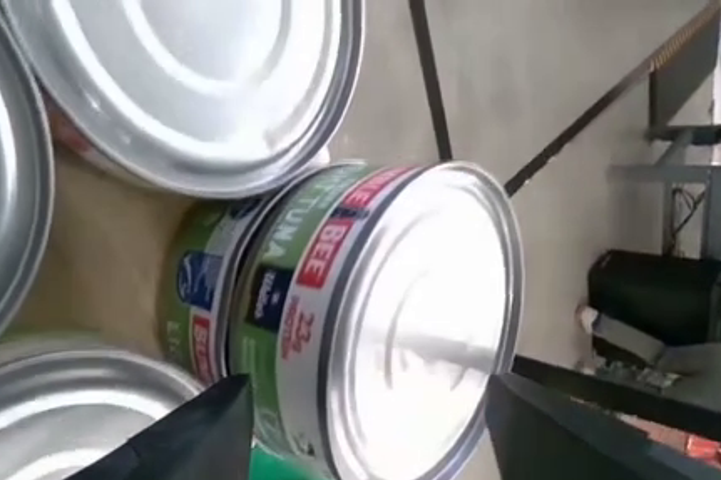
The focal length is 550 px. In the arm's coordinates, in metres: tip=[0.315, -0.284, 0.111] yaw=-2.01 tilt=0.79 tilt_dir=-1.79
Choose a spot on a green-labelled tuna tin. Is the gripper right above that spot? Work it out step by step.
Green-labelled tuna tin: at (365, 335)
Going straight down, the gripper lands at: (360, 388)
Gap right in the image ≈ 0.000 m
Gap up in the image ≈ 0.011 m
Image right, in the arm's axes = (cos(yaw), sin(yaw)) = (cos(-2.01), sin(-2.01)) = (-0.425, -0.905)
Image up, in the arm's axes = (-sin(yaw), cos(yaw)) = (0.905, -0.425)
Move = gap right × image right + gap up × image up = 0.000 × (-0.425, -0.905) + 0.011 × (0.905, -0.425) = (0.010, -0.005) m
Target = tip + move = (0.315, -0.284) + (0.010, -0.005) = (0.325, -0.289) m
Distance to move = √(0.010² + (-0.005)²) = 0.011 m
Lined up (within 0.02 m)? 0.011 < 0.02, so yes
